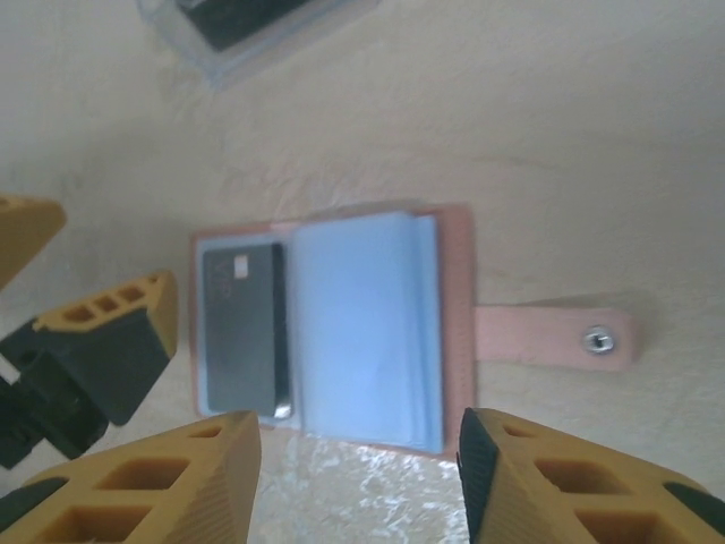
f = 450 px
From where this photo was taken, how far away is the dark credit card at pixel x=241, y=329 (cm)?
Estimated at 23.0 centimetres.
Please tell me the depth of pixel x=370, y=107 as seen from the camera. Give it in cm.
Estimated at 20.4 centimetres.
I need to know: is pixel x=88, y=203 nearer the camera than pixel x=178, y=380 is?
no
Say the depth of pixel x=62, y=515. Give it in cm.
Estimated at 5.7 centimetres.
Could you tell me how far apart the dark credit card at pixel x=241, y=329 and pixel x=370, y=107 really are (cm)?
Around 12.7 centimetres.
